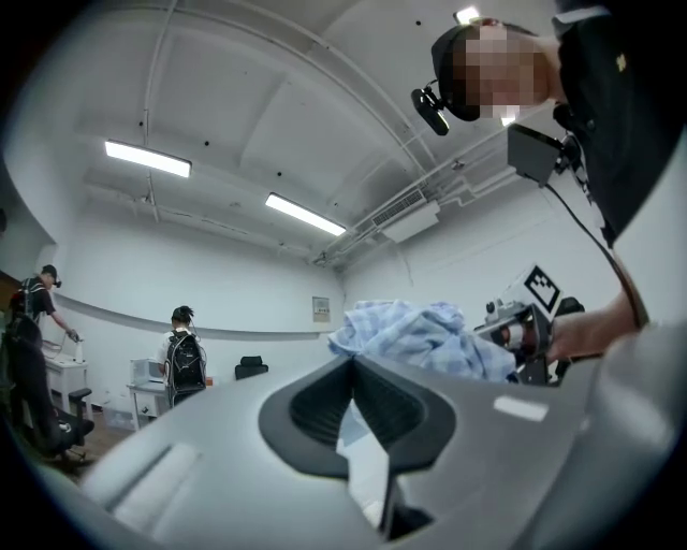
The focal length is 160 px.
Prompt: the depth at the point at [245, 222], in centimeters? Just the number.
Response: 244.1

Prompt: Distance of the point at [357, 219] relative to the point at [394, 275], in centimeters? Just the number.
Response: 130.9

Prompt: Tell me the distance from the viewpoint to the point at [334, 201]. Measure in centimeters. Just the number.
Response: 253.8

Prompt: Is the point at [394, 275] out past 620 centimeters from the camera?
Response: no

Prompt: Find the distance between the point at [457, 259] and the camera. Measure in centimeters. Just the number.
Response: 229.2

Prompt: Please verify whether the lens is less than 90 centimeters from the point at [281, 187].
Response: no

